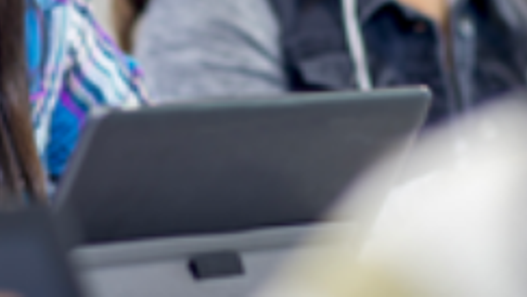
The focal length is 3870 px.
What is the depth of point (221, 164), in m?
2.35
